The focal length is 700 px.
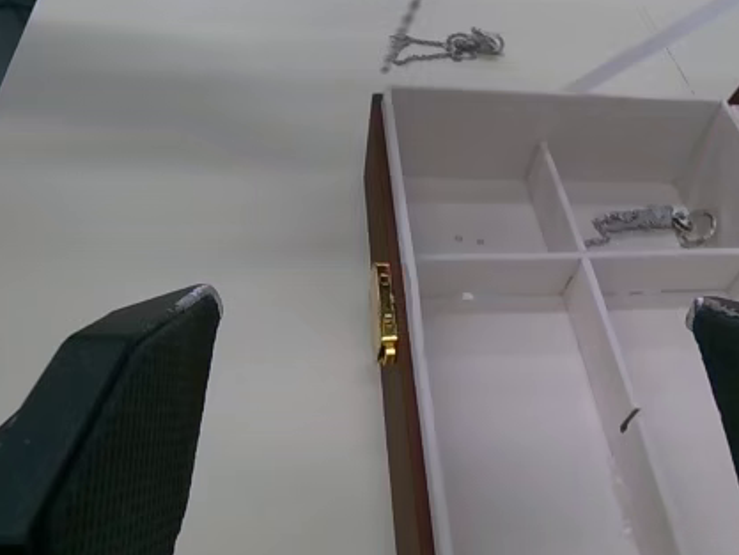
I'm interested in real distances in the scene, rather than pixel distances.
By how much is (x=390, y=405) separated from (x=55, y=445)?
18.6 centimetres

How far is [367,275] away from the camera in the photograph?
29.4 cm

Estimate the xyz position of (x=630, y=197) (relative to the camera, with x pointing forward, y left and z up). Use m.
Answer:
(0.335, -0.128, 0.039)

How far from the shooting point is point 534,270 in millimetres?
280

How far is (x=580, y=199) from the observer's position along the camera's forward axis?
1.086 ft

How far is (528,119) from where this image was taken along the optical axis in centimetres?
30.8

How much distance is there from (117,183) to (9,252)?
54mm

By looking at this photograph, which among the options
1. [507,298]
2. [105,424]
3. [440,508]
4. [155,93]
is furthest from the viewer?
[155,93]

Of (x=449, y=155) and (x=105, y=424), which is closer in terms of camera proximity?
(x=105, y=424)

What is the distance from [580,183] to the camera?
0.338 m

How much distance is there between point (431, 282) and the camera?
0.920ft

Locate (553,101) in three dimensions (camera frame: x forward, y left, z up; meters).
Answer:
(0.301, -0.081, 0.077)

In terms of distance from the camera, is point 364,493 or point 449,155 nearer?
point 364,493

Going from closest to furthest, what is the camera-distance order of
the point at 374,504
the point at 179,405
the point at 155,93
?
the point at 179,405
the point at 374,504
the point at 155,93

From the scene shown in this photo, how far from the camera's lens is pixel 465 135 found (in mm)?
313

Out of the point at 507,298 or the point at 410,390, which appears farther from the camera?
the point at 507,298

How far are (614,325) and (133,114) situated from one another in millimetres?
251

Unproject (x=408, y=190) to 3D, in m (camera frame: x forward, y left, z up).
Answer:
(0.326, -0.018, 0.041)

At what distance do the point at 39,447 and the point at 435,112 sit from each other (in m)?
0.261

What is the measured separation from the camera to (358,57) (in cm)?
38.2

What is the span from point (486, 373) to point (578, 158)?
0.123m

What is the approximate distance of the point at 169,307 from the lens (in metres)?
0.089

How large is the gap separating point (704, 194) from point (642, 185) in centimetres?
3.1
